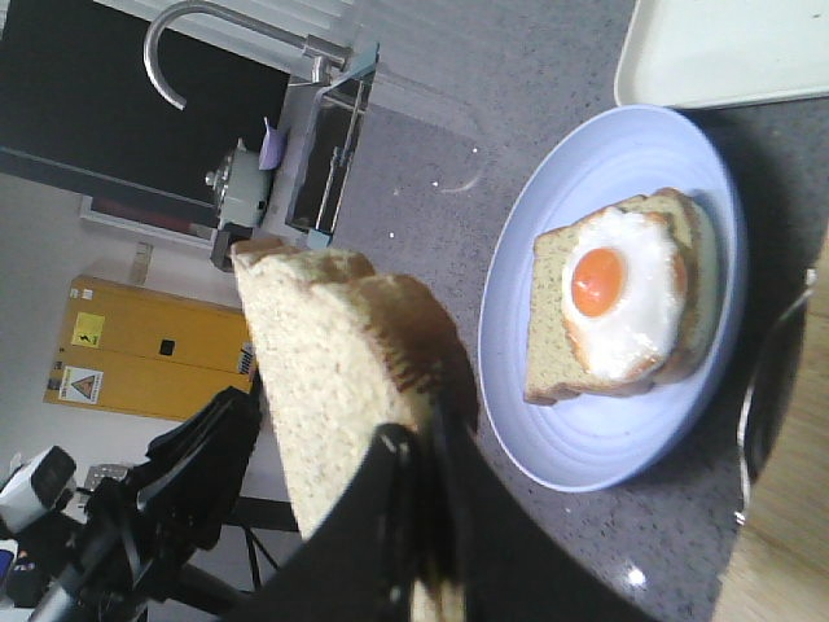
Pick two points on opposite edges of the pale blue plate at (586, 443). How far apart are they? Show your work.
Real size ≈ 20.4 cm
Opposite edges: (566, 490), (661, 108)
Size in the image = √((661 - 566)² + (490 - 108)²) = 394 px
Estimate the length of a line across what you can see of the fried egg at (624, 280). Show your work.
Real size ≈ 9.1 cm
Opposite edges: (624, 213), (624, 381)
Size in the image = 381 - 213 = 168 px
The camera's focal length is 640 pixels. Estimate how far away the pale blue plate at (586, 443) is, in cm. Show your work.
Depth = focal length · real size / size in the image = 640 · 20.4 / 394 = 33.1 cm
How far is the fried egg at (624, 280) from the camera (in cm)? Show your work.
Depth = focal length · real size / size in the image = 640 · 9.1 / 168 = 34.7 cm
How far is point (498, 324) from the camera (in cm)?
46.1
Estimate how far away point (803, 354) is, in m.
0.25
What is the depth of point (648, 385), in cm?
31.8
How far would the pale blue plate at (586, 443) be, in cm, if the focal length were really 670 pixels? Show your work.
Depth = focal length · real size / size in the image = 670 · 20.4 / 394 = 34.7 cm
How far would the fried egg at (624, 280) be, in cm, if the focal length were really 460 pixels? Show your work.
Depth = focal length · real size / size in the image = 460 · 9.1 / 168 = 24.9 cm
